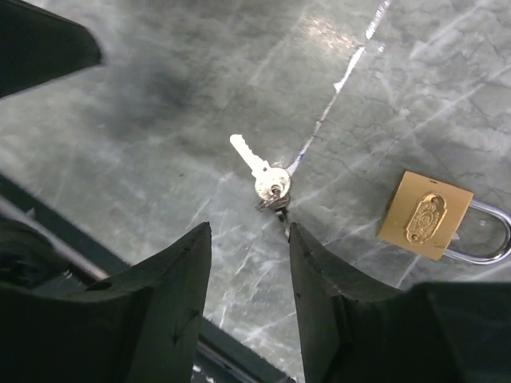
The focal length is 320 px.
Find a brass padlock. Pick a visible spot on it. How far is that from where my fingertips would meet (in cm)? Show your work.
Where the fingertips would meet: at (249, 228), depth ≈ 14.9 cm
Brass padlock: at (428, 207), depth ≈ 14.4 cm
Ahead = object depth − fingertip depth = 14.4 − 14.9 = -0.5 cm
Right of the fingertips ≈ 8.3 cm
Down from the fingertips ≈ -1.0 cm
Distance = √(ahead² + right² + down²) = √((-0.5)² + 8.3² + (-1.0)²) = 8.4 cm
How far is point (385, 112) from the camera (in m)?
0.152
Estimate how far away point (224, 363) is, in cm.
22.6
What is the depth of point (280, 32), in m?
0.158
